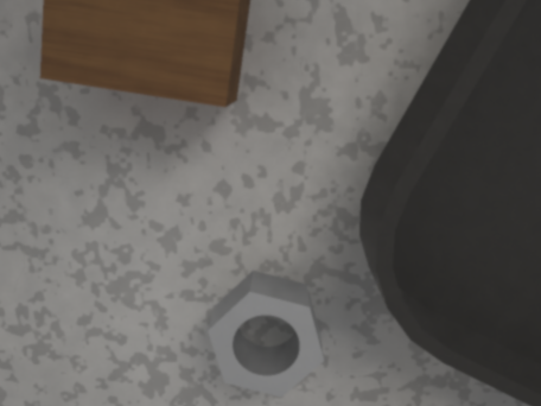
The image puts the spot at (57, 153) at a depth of 0.188 m.
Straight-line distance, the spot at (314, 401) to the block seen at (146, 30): 0.161 m.
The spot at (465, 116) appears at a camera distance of 0.178 m.
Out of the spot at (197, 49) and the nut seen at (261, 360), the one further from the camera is the nut seen at (261, 360).
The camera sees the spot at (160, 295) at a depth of 0.202 m.
